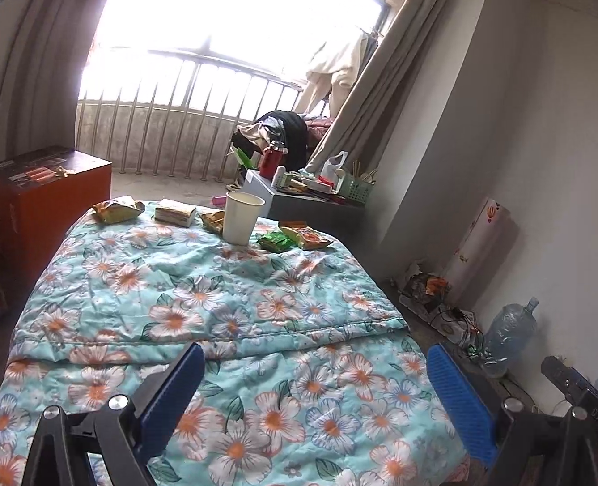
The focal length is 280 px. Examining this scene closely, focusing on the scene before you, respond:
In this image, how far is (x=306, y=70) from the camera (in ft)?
6.436

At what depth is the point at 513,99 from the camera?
1.252 m

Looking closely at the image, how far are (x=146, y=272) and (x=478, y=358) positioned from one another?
1605 mm

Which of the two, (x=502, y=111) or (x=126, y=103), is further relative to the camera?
(x=126, y=103)

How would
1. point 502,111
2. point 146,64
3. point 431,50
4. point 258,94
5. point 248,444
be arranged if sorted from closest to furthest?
point 248,444 < point 431,50 < point 502,111 < point 146,64 < point 258,94

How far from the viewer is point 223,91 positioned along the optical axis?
197.6cm

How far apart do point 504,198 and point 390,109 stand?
0.909 m

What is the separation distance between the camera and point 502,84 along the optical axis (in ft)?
4.009

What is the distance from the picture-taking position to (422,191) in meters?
1.430

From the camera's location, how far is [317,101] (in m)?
2.154

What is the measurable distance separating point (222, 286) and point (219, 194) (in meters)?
1.880

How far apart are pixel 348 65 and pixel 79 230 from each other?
1.990 metres

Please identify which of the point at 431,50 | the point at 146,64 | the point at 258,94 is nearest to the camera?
the point at 431,50

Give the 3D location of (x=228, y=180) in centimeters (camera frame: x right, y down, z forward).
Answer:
(-64.9, -58.4, 243.4)

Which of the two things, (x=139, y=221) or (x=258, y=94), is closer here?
(x=139, y=221)

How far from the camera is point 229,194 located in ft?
1.639

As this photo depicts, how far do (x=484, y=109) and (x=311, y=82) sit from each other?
1.412 metres

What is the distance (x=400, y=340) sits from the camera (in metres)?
0.417

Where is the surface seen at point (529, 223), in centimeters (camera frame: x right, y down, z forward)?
(137.6, -16.1, 122.5)

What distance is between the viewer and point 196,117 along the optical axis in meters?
2.011

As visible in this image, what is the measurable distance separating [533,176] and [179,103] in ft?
8.462

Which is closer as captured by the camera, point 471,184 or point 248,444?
point 248,444

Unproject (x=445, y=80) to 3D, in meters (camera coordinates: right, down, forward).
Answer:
(0.767, -0.906, 1.142)
